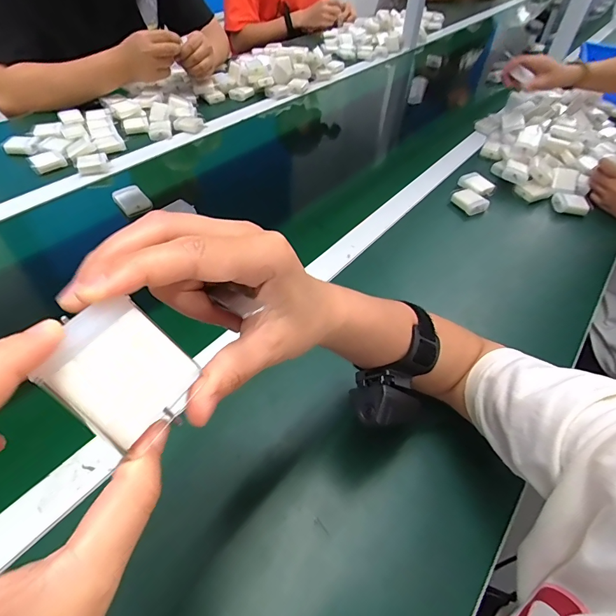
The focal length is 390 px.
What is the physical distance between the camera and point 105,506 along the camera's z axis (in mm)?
127

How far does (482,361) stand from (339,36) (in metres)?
1.298

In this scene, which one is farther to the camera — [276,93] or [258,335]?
[276,93]

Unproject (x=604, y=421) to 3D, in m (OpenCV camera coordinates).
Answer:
(0.178, 0.068, 0.232)

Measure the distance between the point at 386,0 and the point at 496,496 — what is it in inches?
99.46

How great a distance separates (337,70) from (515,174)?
0.629 m

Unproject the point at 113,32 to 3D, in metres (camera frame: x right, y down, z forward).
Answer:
(-0.501, -0.711, 0.994)

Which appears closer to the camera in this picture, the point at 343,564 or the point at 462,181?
the point at 343,564

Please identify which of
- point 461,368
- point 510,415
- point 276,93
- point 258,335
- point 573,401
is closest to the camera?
point 258,335

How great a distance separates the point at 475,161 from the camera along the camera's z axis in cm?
75.4

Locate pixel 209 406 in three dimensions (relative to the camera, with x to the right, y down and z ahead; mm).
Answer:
(-40, 40, 155)

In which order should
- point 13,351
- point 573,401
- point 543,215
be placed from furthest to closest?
point 543,215 > point 573,401 > point 13,351

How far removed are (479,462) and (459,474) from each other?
0.071 ft

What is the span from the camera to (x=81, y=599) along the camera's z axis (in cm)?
11.4

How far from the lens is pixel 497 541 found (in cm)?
33.0

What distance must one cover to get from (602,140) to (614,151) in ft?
0.122

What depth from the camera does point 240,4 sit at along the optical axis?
136.4 centimetres

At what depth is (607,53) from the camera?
1.174 m

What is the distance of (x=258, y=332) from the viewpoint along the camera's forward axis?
187 millimetres

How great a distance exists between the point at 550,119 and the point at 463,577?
916 mm

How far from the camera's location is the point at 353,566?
31.7 cm

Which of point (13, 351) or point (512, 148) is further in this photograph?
point (512, 148)

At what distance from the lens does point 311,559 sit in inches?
12.60
